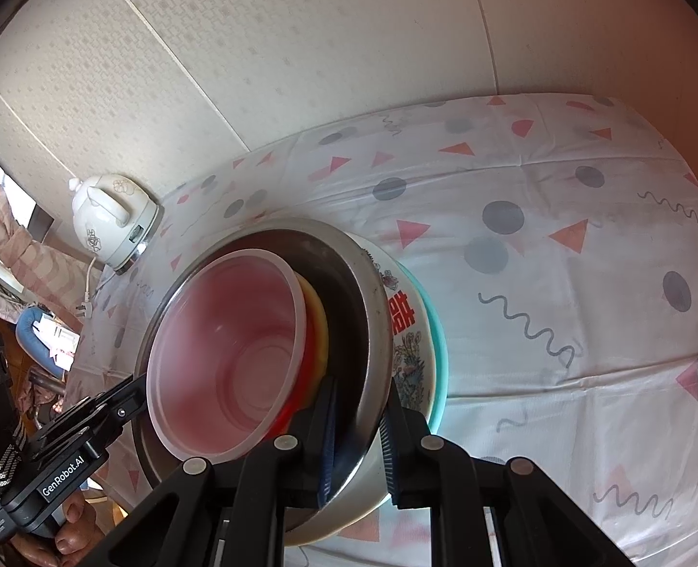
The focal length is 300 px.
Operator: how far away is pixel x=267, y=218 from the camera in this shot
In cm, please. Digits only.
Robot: 30
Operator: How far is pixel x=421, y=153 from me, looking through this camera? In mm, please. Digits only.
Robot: 263
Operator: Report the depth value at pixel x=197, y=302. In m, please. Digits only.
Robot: 0.17
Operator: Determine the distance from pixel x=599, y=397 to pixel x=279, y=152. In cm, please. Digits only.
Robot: 43
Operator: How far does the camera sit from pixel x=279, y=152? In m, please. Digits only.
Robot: 0.38
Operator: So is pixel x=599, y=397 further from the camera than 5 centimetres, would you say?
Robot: yes
